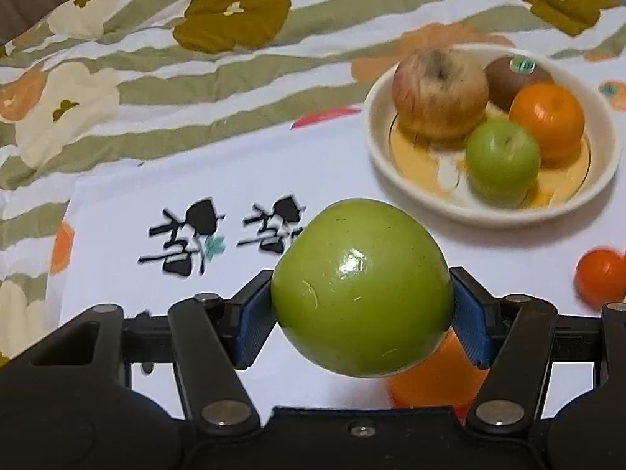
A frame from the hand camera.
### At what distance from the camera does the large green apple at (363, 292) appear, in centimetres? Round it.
It's 11 centimetres away.

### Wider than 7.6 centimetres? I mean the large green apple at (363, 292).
Nope.

